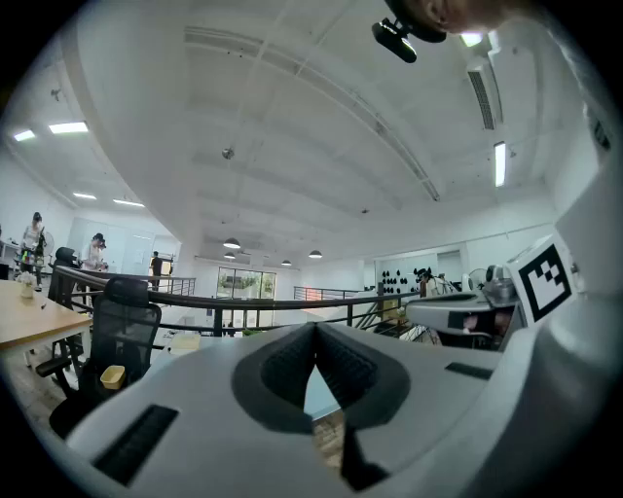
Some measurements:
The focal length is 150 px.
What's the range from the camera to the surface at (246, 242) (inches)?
283
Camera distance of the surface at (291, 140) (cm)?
241
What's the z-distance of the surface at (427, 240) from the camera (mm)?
3451
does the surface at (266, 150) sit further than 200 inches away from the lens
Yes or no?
no
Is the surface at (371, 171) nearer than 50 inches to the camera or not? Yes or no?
no
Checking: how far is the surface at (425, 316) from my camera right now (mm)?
124
